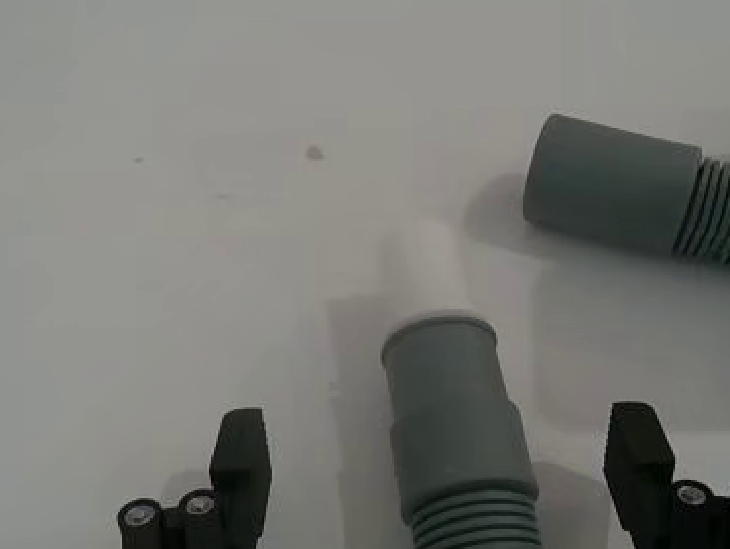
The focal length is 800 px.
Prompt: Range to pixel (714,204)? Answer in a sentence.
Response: Pixel (714,204) lies at roughly 0.164 meters from the camera.

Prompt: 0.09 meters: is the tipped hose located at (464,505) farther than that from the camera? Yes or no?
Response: yes

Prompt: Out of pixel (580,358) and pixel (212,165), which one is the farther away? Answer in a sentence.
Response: Between pixel (580,358) and pixel (212,165), the object deeper in the scene is pixel (212,165).

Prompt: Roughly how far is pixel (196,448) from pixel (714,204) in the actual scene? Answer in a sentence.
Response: In the real scene, pixel (196,448) and pixel (714,204) are separated by 0.115 meters, point to point.

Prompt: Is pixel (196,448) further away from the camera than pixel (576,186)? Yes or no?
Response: no

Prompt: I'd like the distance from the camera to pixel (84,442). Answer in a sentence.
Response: Along the camera's viewing axis, pixel (84,442) is 0.146 meters out.

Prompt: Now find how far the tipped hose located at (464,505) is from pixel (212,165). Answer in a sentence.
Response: Pixel (212,165) and the tipped hose located at (464,505) are 0.098 meters apart.

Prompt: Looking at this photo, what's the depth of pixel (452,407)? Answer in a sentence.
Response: From the lens, pixel (452,407) is about 0.139 meters away.

